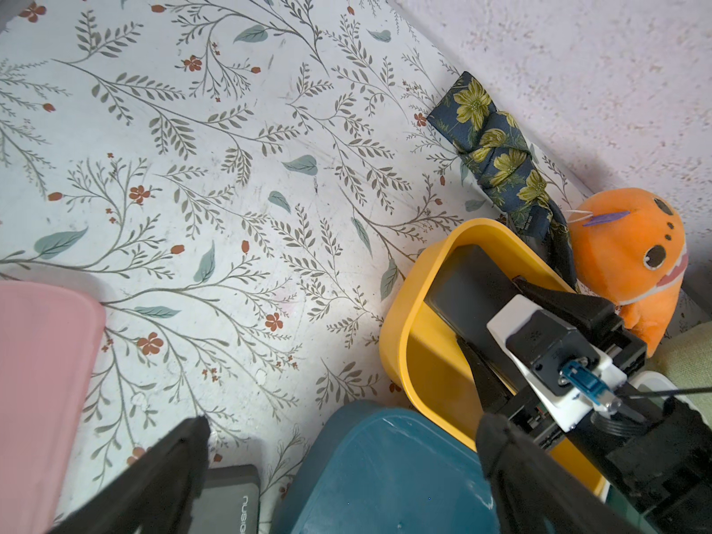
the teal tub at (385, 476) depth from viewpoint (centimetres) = 26
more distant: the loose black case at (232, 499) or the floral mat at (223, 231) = floral mat
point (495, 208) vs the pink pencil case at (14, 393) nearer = pink pencil case at (14, 393)
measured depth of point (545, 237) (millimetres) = 329
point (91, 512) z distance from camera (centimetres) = 6
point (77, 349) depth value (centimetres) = 19
